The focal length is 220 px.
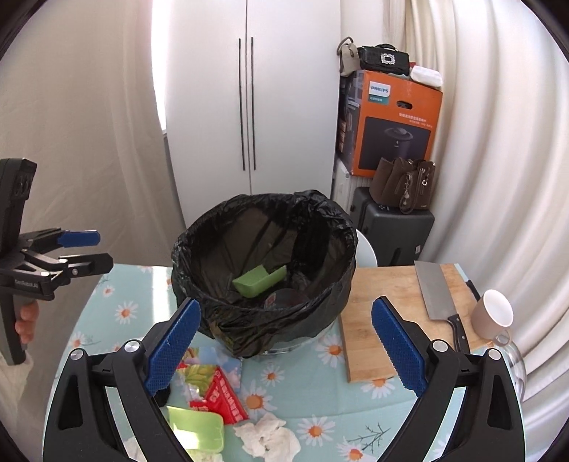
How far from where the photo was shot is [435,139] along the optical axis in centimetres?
88.6

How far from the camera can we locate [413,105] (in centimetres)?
78.9

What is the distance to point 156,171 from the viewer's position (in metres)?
1.070

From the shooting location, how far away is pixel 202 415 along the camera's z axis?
219 mm

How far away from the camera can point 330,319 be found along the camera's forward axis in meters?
0.254

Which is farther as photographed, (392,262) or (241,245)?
(392,262)

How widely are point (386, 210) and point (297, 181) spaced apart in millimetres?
608

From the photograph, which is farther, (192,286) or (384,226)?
(384,226)

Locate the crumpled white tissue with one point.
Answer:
[269,438]

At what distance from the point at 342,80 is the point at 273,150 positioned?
22.98 inches

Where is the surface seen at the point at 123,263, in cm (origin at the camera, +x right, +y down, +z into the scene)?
(-70.6, 13.7, 79.3)

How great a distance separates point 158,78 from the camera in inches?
35.48

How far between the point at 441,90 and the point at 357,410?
1259 mm

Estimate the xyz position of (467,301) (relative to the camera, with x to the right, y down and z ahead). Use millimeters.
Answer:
(431, 159, 374)

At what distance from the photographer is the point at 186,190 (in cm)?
135.2

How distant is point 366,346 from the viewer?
1.063 ft

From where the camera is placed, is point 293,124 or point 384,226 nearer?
point 384,226

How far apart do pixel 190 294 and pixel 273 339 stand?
10.3cm
